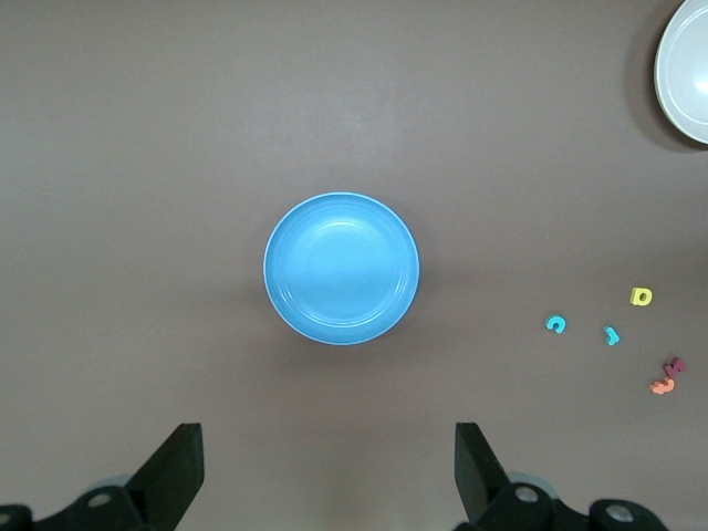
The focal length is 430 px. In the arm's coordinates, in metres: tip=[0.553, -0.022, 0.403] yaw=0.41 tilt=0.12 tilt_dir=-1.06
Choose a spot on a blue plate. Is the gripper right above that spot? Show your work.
Blue plate: pixel (340, 264)
Spot straight below the gripper: (345, 253)
Offset right in the picture ≈ -0.008 m
Offset up in the picture ≈ -0.015 m
Picture right, in the arm's axes = (cos(yaw), sin(yaw)) = (cos(0.41), sin(0.41)) = (0.917, 0.399)
Picture up, in the arm's axes = (-sin(yaw), cos(yaw)) = (-0.399, 0.917)
Move = offset right × picture right + offset up × picture up = -0.008 × (0.917, 0.399) + (-0.015) × (-0.399, 0.917) = (-0.001, -0.017) m
Goal = tip + move = (0.553, -0.022) + (-0.001, -0.017) = (0.552, -0.039) m
Length of the move = √((-0.001)² + (-0.017)²) = 0.017 m
Lined up (within 0.02 m)? 0.017 < 0.02, so yes
